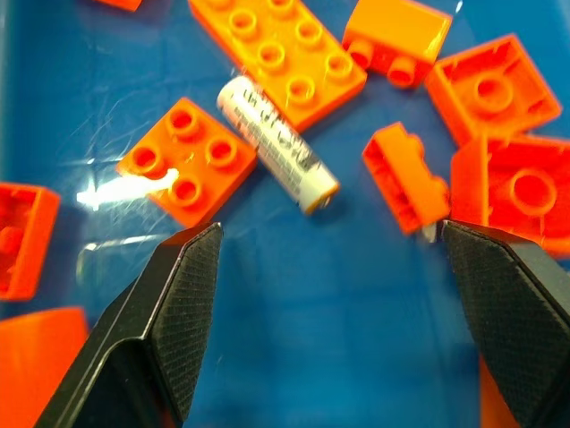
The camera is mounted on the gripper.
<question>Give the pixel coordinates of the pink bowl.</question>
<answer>I don't see any pink bowl in this image.</answer>
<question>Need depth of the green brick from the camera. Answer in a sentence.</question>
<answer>No green brick in view, so I can't say.</answer>
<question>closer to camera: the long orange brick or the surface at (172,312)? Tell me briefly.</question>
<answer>Looks like the surface at (172,312).</answer>
